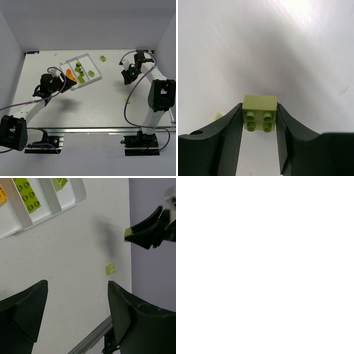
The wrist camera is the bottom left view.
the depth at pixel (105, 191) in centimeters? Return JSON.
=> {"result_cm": 51.4}
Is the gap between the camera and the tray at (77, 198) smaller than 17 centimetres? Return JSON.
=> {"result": false}
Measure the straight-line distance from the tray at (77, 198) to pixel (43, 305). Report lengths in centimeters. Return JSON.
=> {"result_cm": 31.8}
